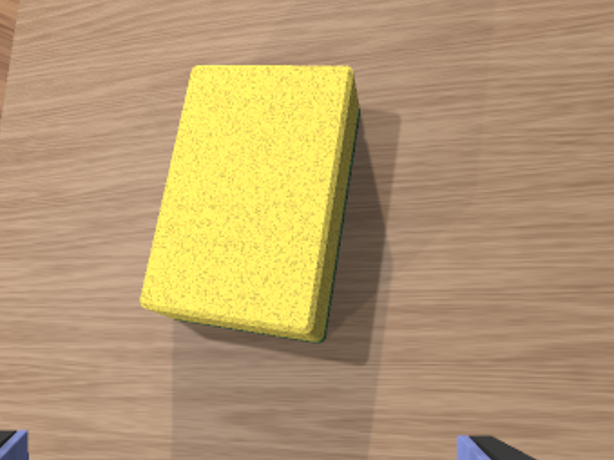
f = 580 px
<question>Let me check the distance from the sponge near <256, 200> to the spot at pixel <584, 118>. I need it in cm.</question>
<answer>14.2 centimetres.</answer>
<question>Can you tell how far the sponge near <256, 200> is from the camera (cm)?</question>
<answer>23.3 centimetres.</answer>
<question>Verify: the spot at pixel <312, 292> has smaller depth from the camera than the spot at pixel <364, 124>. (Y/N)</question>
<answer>Y.</answer>
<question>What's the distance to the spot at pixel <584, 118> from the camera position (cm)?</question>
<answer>25.9 centimetres.</answer>
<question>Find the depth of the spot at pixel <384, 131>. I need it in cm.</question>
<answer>27.3 centimetres.</answer>
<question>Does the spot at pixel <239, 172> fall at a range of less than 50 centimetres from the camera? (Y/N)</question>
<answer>Y.</answer>
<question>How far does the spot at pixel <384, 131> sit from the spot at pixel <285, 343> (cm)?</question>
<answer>10.7 centimetres.</answer>
